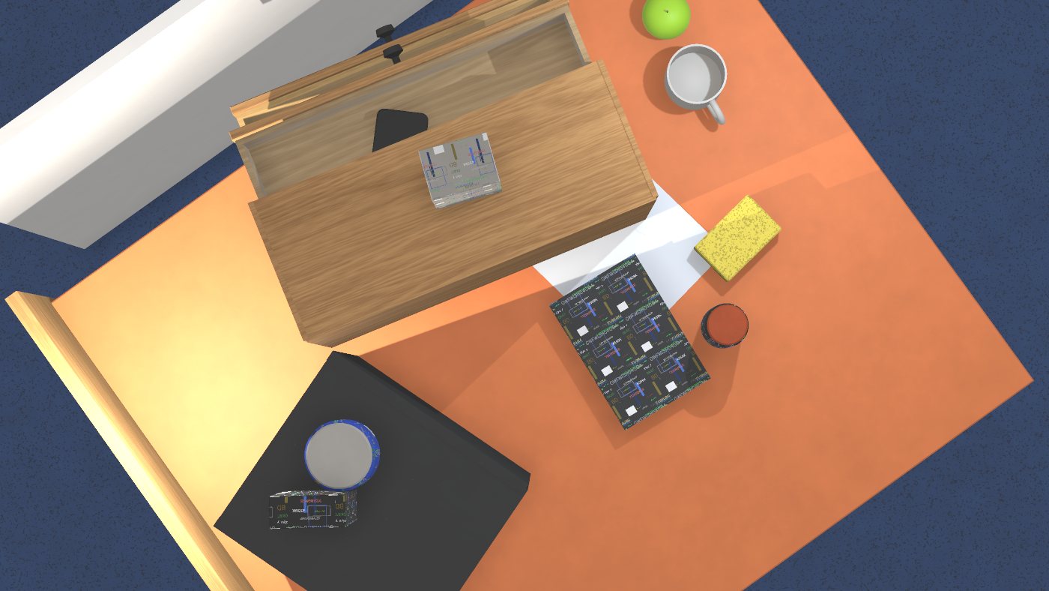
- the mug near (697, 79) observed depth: 3.83 m
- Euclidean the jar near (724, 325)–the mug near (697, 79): 0.38 m
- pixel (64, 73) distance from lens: 4.79 m
